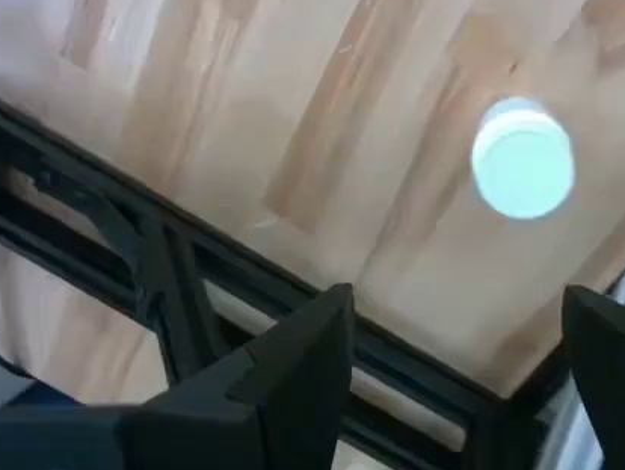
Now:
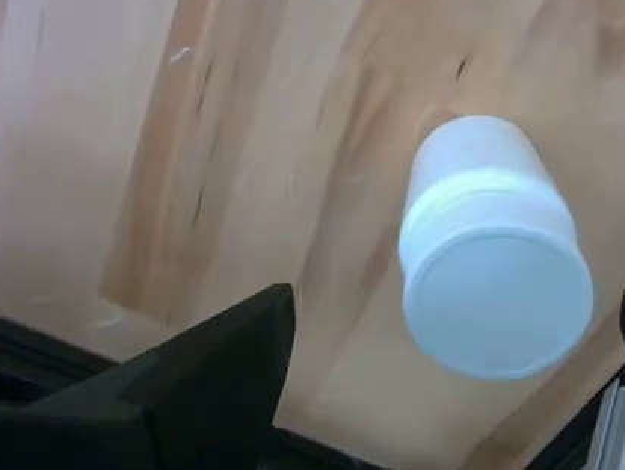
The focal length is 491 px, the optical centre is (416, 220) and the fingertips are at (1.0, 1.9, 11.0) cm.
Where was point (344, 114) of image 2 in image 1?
[439, 92]
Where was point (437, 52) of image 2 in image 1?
[498, 57]
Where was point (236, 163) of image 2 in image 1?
[366, 120]
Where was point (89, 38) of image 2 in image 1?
[294, 36]
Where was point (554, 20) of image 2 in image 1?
[571, 43]
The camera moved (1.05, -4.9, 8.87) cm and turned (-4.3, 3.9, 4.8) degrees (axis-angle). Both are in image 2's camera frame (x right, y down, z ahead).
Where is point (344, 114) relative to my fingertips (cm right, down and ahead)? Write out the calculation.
Match in image 1: (439, 92)
Lens distortion: small
Without the rotation = (439, 92) rotated by (4.3, -3.9, -4.8) degrees = (393, 52)
Parallax in y = 52 - 114 = -62 px
Pixels from centre = 52 - 220 = -168 px
Depth = (focal length * move down - pixels from centre * move ahead) / parallax = (491 * (-4.9) - (-168) * 8.87) / (-62) = (-2405.9 - (-1490.16)) / (-62) = -915.74 / (-62) = 14.8 cm
Right of the camera = (x - centre x) * depth / focal length = (344 - 416) * 14.8 / 491 = -2.2 cm
Down from the camera = (y - centre y) * depth / focal length = (114 - 220) * 14.8 / 491 = -3.2 cm
Offset = (right, down, depth) - fingertips = (-2.2, -3.2, 14.8) - (1.0, 1.9, 11.0) = (-3.2, -5.1, 3.8) cm
Between the fingers? no
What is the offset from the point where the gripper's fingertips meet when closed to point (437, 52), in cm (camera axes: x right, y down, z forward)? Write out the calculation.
Match in image 1: (498, 57)
Lens distortion: small
Without the rotation = (498, 57) rotated by (4.3, -3.9, -4.8) degrees = (450, 11)
Parallax in y = 11 - 52 = -41 px
Pixels from centre = 11 - 220 = -209 px
Depth = (focal length * move down - pixels from centre * move ahead) / parallax = (491 * (-4.9) - (-209) * 8.87) / (-41) = (-2405.9 - (-1853.83)) / (-41) = -552.07 / (-41) = 13.5 cm
Right of the camera = (x - centre x) * depth / focal length = (437 - 416) * 13.5 / 491 = 0.6 cm
Down from the camera = (y - centre y) * depth / focal length = (52 - 220) * 13.5 / 491 = -4.6 cm
Offset = (right, down, depth) - fingertips = (0.6, -4.6, 13.5) - (1.0, 1.9, 11.0) = (-0.4, -6.5, 2.5) cm
Between the fingers? no
